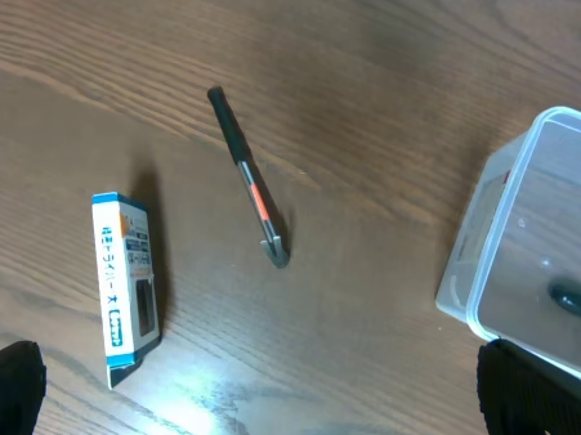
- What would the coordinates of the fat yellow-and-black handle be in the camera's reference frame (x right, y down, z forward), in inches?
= (11.0, 3.2, 15.1)
